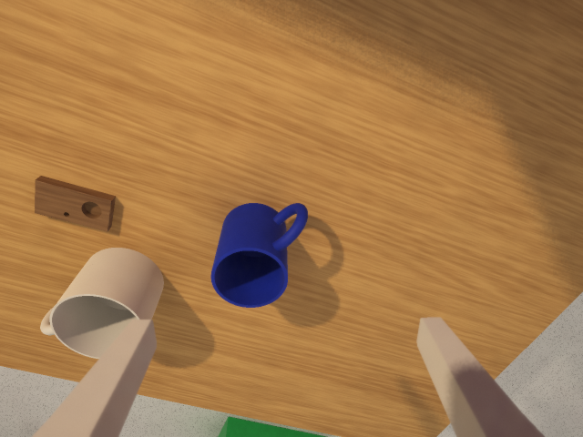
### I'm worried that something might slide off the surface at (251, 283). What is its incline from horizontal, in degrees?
roughly 90 degrees

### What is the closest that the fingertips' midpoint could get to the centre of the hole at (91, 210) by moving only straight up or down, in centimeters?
roughly 19.7cm

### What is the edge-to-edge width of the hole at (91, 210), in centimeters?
roughly 1.8cm

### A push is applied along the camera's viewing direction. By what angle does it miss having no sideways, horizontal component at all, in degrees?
roughly 30 degrees

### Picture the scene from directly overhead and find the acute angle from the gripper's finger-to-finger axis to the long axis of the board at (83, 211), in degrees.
roughly 19 degrees

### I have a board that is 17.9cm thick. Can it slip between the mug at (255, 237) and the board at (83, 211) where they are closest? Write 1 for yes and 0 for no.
0

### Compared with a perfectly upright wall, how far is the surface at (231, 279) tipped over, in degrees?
roughly 0 degrees

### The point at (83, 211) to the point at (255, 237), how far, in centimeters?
roughly 17.6cm

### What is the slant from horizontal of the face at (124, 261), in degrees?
roughly 89 degrees

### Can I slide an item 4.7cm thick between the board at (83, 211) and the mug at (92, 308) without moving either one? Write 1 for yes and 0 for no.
0

